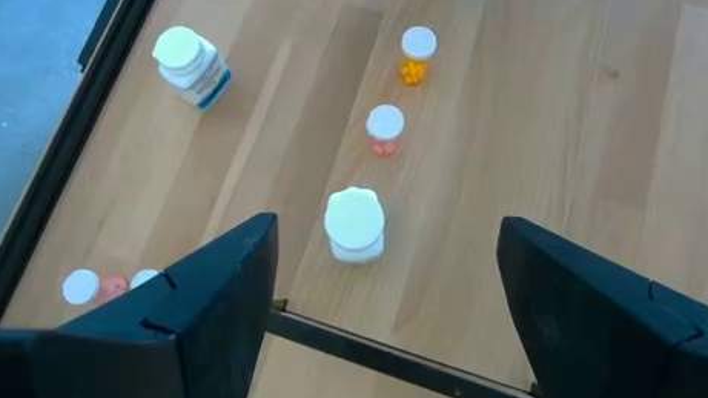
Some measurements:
Q1. Where's the white bottle at pixel x=192, y=66 relative to the claw, left or right?
A1. left

